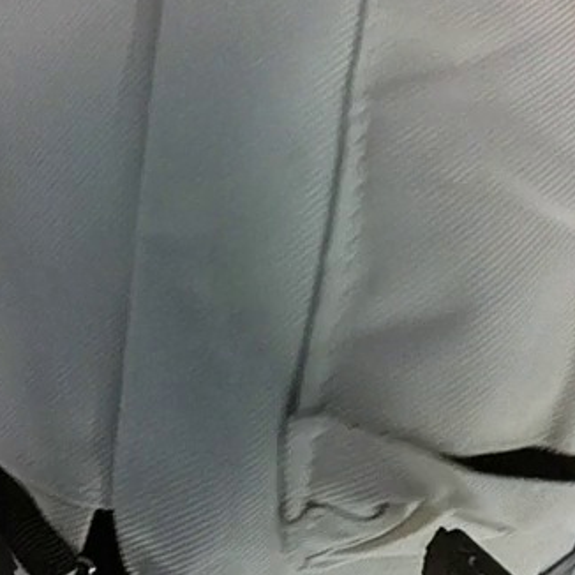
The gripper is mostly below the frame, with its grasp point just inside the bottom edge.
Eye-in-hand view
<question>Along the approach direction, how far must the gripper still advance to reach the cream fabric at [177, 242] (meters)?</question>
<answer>about 0.03 m</answer>
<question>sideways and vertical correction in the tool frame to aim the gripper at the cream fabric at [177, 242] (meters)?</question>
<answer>0.01 m left, then 0.04 m up</answer>
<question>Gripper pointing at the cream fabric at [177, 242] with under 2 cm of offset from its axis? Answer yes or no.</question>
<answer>no</answer>
